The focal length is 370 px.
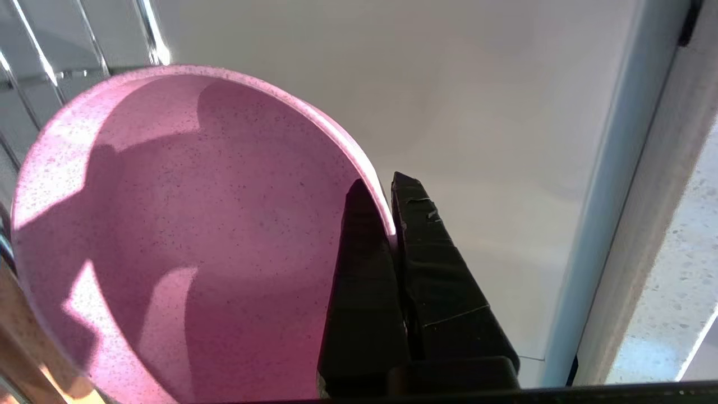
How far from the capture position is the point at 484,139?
9.26 inches

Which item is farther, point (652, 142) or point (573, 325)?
point (573, 325)

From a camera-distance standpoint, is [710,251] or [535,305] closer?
[710,251]

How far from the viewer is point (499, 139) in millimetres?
232

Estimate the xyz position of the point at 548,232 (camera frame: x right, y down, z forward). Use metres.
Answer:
(0.135, 0.018, 0.256)

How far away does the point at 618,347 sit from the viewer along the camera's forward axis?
0.824ft

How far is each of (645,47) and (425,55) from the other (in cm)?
11.4

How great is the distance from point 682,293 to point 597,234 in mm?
55

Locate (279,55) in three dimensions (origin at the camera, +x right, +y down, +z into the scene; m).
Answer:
(-0.052, -0.102, 0.246)

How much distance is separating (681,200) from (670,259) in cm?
4.1

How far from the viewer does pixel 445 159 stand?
0.250 meters

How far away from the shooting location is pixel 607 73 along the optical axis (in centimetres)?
19.5

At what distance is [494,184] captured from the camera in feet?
0.816

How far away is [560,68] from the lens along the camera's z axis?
0.201 meters

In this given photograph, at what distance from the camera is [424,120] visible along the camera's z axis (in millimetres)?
240

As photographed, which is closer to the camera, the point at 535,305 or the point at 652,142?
the point at 652,142

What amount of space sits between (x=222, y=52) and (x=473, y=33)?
0.168m
